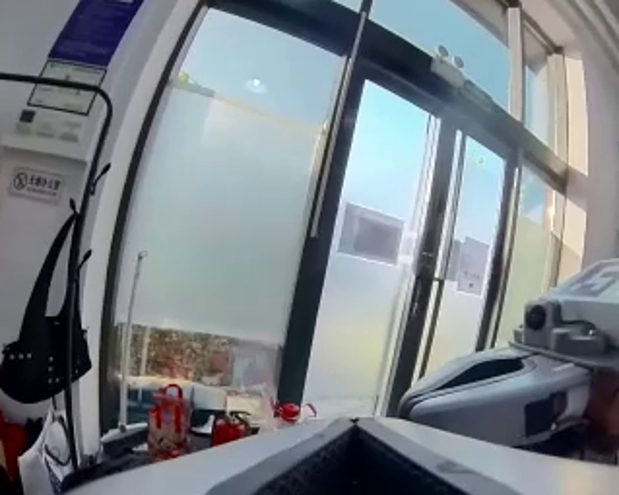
What's the spatial distance between the surface at (474,167) and the black coat rack at (90,173)? 7.8 feet.
I want to know how far the black coat rack at (90,173) is from the camera. 2.9 feet.
Figure out whether the surface at (226,84) or the surface at (540,121) is nearer the camera. The surface at (226,84).
what depth is the surface at (130,396) at 4.6 feet.
Camera distance of the surface at (474,167)? 6.8 feet.
Can you tell how much farther the camera is from the surface at (517,94) than from the surface at (288,74)? 1.9 feet.
In this photo, does the surface at (592,80) lie less than 5 feet from the point the shot was taken from? No.
What is the distance between the surface at (288,74) and the surface at (592,80), measured point to point? 12.1 feet.
